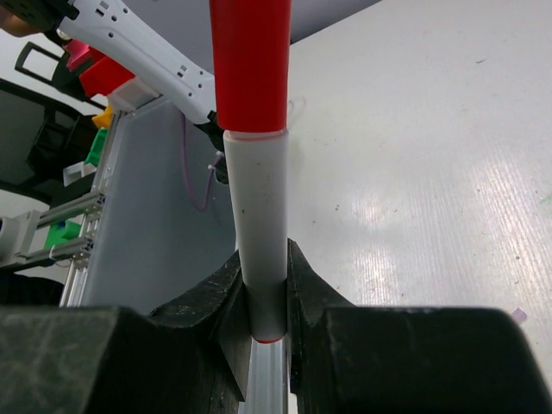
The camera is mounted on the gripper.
(1) Judge whether the spot at pixel (367, 122) lies more than 120 cm away from the camera. Return a boolean.
Solution: False
(2) Which one's further back, the spot at pixel (385, 284) or the spot at pixel (173, 234)?
Solution: spot at pixel (173, 234)
(3) Checking: how far is the spot at pixel (310, 122) from my camera right now? Give it in cm. No need to be exact. Leave out the unit.
Solution: 59
(4) Compare the depth of the spot at pixel (166, 341) and the spot at pixel (463, 163). Which is farther?
Solution: spot at pixel (463, 163)
(5) What distance separates the spot at pixel (329, 47) from the camera? Give it in cm. No need to be exact. Leave out the unit.
Solution: 64
(6) Now find how far the spot at pixel (367, 122) is from the spot at pixel (385, 284). Give it in cm. No need to be exact. Leave out the unit.
Solution: 25
